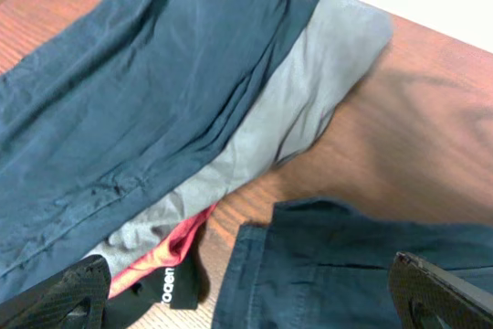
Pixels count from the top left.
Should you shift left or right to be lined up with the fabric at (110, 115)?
Left for the fabric at (110, 115).
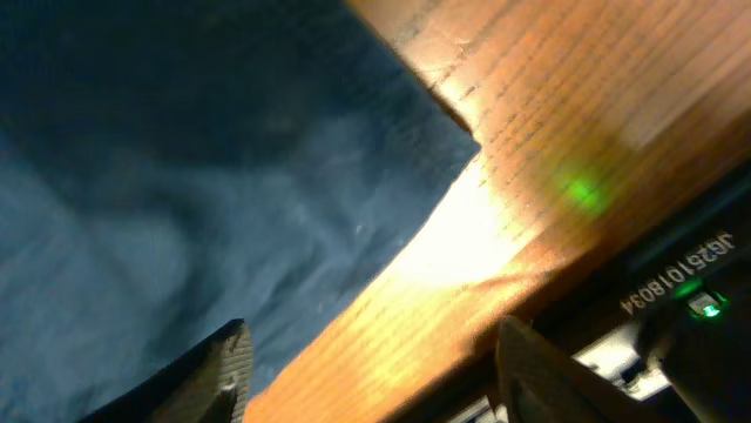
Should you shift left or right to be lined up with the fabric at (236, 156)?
Left for the fabric at (236, 156).
